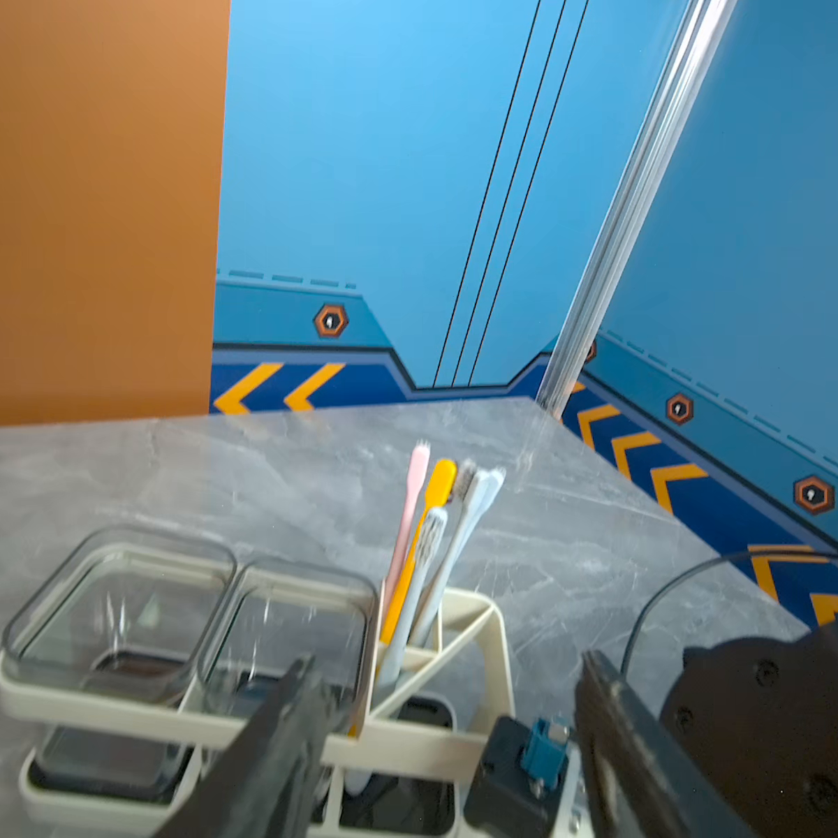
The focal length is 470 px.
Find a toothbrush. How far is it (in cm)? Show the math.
Position in the image: (489, 481)
Endpoints: (410, 641), (493, 470)
Span in the image = √((493 - 410)² + (641 - 470)²) = 190 px
True span ≈ 9.7 cm
Depth = focal length × true span / span in the image = 470 × 9.7 / 190 = 24.0 cm
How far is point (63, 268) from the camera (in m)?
0.420
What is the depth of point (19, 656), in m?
0.198
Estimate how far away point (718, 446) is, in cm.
68.5
